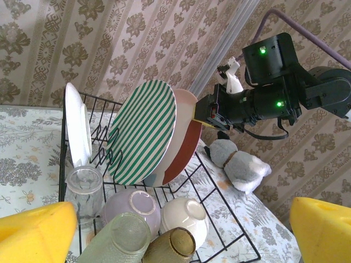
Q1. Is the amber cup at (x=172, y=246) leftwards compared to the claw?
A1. Yep

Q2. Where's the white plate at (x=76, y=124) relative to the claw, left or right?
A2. Left

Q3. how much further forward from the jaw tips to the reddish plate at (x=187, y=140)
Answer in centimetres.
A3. 33.6 cm

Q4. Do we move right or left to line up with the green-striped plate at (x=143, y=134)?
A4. Left

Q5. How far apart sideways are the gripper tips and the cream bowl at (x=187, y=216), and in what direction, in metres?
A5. Right 0.017 m

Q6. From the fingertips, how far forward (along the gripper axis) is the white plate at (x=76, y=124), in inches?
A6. 10.5 in

